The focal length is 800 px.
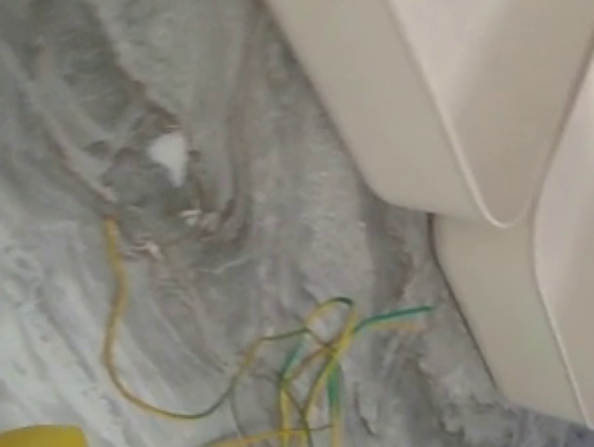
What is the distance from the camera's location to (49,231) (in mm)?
283

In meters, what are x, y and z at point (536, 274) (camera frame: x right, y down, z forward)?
(0.138, 0.030, 0.446)

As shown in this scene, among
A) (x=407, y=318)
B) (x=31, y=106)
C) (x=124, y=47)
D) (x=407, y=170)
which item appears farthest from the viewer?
(x=407, y=318)

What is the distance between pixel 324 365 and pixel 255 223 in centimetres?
9.6

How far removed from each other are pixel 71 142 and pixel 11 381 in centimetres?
8.0

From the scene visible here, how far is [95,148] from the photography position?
11.56 inches

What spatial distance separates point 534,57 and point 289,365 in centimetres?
25.4

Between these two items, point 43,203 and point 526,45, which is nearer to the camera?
point 43,203

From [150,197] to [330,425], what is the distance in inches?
6.97

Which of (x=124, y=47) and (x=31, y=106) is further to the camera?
(x=124, y=47)

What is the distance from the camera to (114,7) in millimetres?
293

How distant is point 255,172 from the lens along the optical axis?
1.189 feet

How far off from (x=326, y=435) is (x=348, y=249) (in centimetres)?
9.8

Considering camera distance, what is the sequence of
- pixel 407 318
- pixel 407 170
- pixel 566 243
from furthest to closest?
pixel 566 243
pixel 407 318
pixel 407 170

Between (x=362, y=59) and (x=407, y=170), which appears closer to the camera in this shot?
(x=362, y=59)

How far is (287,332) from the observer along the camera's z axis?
391mm

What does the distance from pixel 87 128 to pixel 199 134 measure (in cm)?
5.3

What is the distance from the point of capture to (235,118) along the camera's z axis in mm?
349

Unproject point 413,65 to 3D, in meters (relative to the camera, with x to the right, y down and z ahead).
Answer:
(0.047, -0.064, 0.319)

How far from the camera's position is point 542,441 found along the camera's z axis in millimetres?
707

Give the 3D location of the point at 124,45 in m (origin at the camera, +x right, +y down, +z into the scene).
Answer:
(-0.062, -0.065, 0.298)

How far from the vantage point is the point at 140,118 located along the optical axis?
0.308 meters

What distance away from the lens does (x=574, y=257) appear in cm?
69.7
